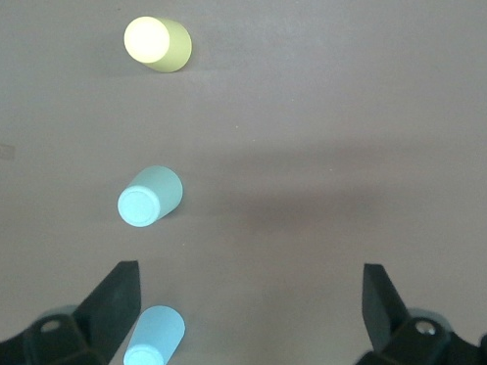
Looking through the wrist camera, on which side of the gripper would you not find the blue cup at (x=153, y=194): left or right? right
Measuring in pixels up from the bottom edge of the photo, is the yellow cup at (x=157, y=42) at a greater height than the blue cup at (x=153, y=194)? yes
